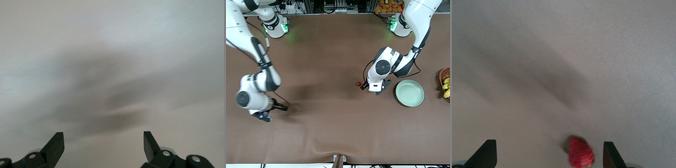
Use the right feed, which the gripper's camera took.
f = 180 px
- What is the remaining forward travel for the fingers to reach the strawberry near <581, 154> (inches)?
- 1.7 in.
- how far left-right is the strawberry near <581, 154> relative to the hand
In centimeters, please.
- Right by 3.3 cm.
